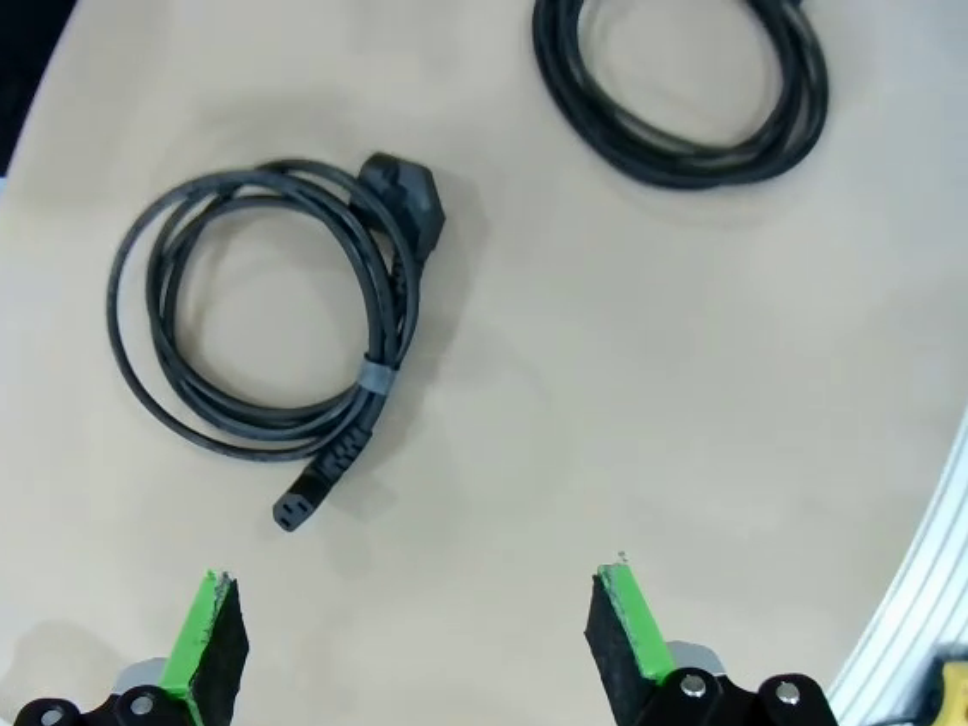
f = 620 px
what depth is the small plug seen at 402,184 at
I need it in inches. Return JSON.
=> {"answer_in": 10.4}
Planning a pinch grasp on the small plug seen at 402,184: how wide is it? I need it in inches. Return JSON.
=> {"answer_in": 0.9}
